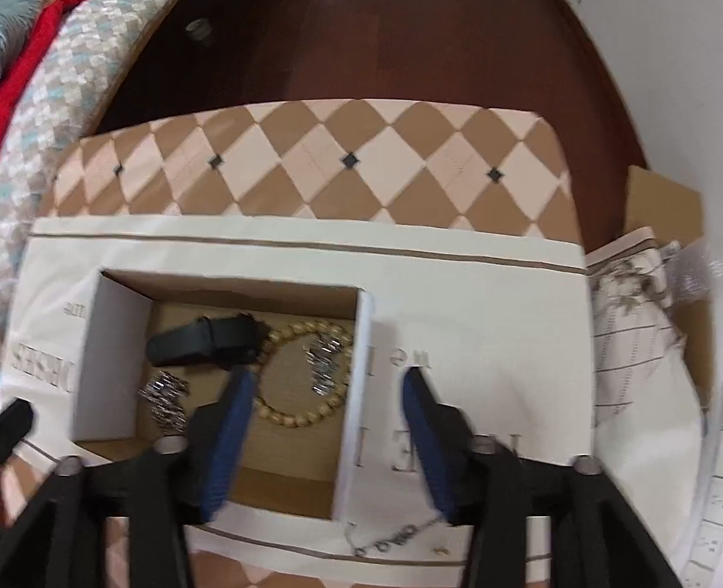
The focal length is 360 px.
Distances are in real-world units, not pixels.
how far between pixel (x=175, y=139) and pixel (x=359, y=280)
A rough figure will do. 23 centimeters
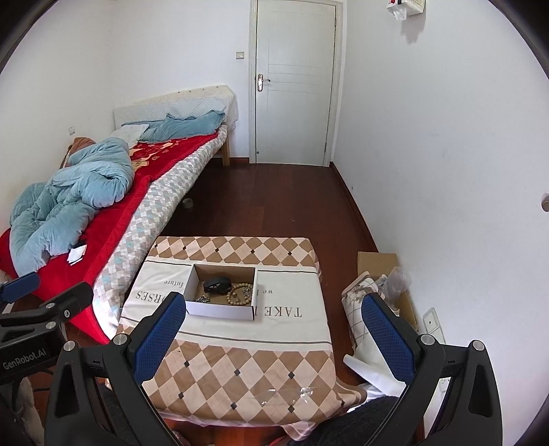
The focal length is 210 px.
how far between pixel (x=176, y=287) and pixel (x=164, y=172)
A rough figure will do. 82 centimeters
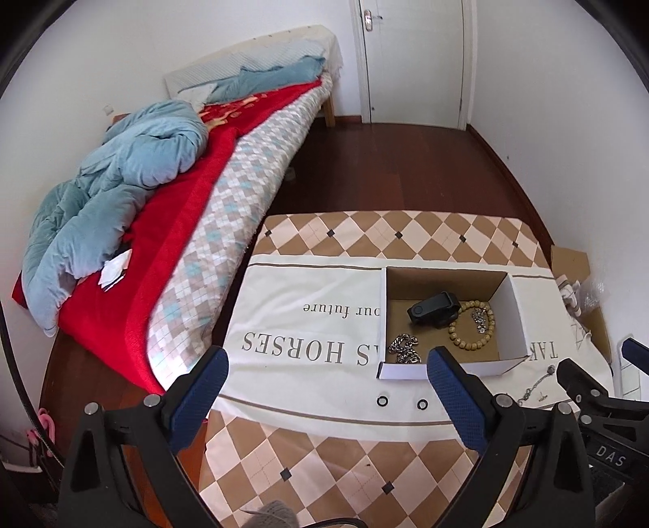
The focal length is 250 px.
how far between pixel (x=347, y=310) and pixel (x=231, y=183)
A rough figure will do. 45 centimeters
